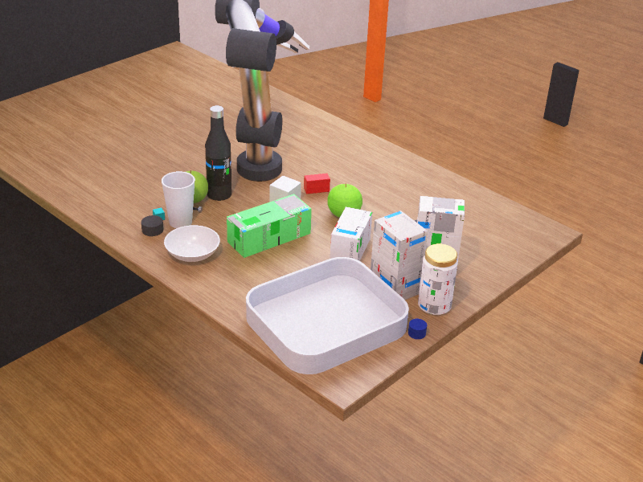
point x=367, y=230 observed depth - 2.14 m
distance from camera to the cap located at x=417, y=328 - 1.90 m
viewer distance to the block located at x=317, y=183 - 2.33 m
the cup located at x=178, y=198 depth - 2.14 m
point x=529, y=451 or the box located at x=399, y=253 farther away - point x=529, y=451
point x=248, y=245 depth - 2.10 m
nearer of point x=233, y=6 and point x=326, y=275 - point x=326, y=275
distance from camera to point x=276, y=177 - 2.39 m
